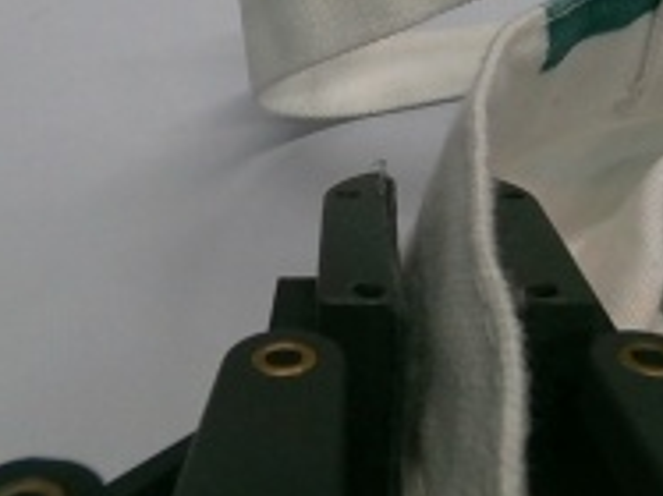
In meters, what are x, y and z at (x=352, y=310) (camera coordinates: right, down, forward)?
(0.002, 0.006, 0.081)

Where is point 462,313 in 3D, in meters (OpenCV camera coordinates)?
(0.014, 0.007, 0.083)

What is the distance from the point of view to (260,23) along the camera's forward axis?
142mm

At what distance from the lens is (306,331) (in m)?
0.078

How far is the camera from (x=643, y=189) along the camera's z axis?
13.9 cm

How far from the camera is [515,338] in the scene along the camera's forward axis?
77mm

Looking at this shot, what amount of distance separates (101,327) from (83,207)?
0.031 metres

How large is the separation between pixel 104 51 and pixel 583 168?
12.5 cm

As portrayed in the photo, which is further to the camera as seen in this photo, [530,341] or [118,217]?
[118,217]

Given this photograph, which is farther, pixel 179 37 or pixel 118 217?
pixel 179 37

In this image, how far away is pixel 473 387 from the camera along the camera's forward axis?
0.255ft

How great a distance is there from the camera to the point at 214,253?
16.8cm

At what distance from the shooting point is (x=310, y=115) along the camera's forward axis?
0.621ft

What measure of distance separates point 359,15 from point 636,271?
0.209 ft

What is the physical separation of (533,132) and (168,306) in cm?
8.0

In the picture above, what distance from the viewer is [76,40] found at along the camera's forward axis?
20.1cm

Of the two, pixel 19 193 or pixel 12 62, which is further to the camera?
pixel 12 62

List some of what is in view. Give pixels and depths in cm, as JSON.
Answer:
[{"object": "bag", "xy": [459, 302], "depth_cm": 8.4}]
